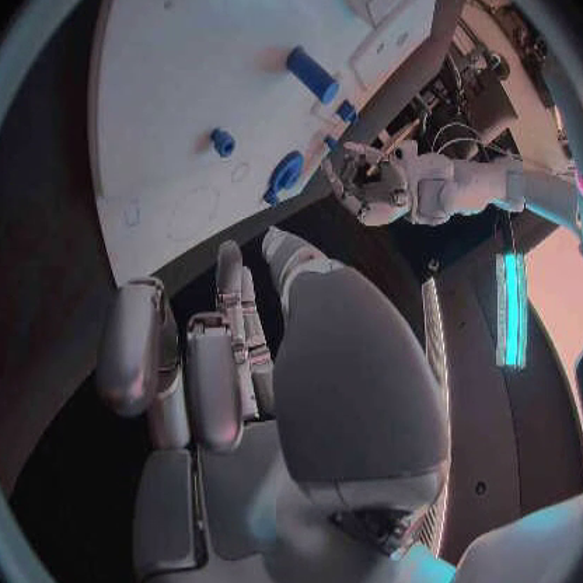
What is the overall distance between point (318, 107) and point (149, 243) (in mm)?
224

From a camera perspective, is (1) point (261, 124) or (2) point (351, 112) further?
(2) point (351, 112)

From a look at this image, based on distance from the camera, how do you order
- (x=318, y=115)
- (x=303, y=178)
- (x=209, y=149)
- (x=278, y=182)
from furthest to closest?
(x=303, y=178) > (x=278, y=182) > (x=318, y=115) > (x=209, y=149)

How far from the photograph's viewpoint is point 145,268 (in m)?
0.166

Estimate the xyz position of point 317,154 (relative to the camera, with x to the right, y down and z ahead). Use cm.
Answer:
(4.7, -20.5, 32.0)

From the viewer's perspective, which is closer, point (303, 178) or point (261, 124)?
point (261, 124)

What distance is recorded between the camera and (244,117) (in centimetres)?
13.2

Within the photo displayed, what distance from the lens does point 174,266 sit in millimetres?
232

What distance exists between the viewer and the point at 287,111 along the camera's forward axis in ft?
0.538

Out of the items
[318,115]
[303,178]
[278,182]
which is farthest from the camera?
[303,178]

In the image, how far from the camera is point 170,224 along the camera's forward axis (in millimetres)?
159

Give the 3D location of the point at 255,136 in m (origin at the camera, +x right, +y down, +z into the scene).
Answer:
(-0.035, -0.123, 0.164)

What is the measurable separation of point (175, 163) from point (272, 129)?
0.348 ft

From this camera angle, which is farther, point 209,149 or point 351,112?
point 351,112

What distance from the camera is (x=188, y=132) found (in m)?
0.103

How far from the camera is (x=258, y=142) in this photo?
0.174 m

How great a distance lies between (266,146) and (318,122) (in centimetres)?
9.2

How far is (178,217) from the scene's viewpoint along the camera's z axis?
16.3 centimetres

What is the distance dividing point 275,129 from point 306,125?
0.194ft

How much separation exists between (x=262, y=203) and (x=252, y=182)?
0.080 m

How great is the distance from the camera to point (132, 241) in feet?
0.418

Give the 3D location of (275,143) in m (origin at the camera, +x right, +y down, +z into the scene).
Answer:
(-0.019, -0.139, 0.199)

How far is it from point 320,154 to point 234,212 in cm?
19.3
